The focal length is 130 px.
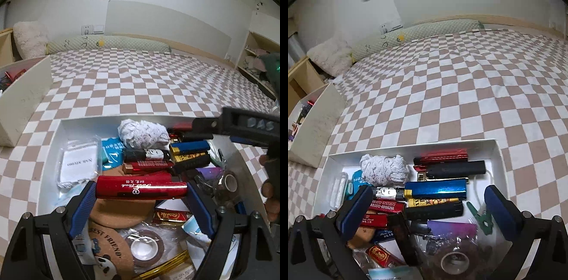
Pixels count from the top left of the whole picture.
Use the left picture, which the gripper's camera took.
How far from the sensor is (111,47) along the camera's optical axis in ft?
2.305

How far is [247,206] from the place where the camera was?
159mm

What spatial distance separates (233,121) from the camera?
92 millimetres

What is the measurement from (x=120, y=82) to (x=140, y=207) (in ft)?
1.197

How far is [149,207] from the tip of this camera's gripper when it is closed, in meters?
0.041

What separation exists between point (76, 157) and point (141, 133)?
106 millimetres

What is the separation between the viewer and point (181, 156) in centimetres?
21.7

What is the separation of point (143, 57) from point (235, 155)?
0.675 m

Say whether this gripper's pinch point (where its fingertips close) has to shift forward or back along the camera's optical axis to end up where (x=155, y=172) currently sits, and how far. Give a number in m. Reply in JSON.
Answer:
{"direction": "forward", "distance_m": 0.053}

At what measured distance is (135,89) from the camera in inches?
14.46

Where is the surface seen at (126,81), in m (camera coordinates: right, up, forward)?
(-0.042, 0.188, 0.395)

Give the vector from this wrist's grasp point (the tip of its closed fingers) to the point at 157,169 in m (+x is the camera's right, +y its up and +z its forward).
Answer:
(0.026, 0.000, 0.060)

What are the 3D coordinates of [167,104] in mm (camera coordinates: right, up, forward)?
(72, 94, 340)

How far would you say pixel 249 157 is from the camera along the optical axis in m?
0.259

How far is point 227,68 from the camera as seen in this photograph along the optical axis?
36.14 inches

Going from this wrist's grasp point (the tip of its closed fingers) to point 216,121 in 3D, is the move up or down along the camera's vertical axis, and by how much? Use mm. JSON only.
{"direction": "up", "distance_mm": 62}

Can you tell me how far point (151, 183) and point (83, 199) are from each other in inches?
2.26

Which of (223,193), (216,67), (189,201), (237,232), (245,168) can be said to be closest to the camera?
(237,232)

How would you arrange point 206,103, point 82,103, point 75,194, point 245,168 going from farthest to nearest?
point 206,103
point 82,103
point 245,168
point 75,194

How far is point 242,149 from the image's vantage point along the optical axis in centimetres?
27.6

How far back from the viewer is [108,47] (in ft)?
2.294

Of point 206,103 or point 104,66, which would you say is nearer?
point 206,103

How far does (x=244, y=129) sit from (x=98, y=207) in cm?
16.6

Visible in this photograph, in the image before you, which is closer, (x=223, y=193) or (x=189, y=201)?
(x=189, y=201)

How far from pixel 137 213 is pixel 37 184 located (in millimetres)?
165

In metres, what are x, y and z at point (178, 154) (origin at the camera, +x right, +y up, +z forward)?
(0.066, -0.024, 0.218)
